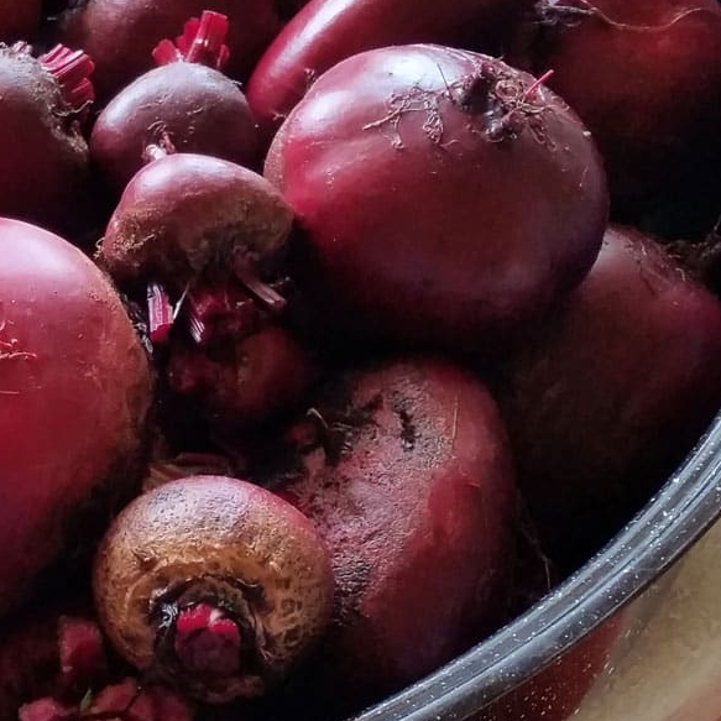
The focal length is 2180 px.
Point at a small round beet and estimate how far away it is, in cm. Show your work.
Position in the image: (440, 194)
Edges: (282, 129), (591, 262)
Size in pixels = sqrt((591 - 282)^2 + (262 - 129)^2) = 336 px
Real size ≈ 9.2 cm
Depth = focal length * real size / size in pixels = 2180 * 9.2 / 336 = 59.7 cm
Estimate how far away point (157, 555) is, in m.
0.54
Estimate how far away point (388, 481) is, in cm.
58.1
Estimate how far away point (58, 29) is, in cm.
70.8
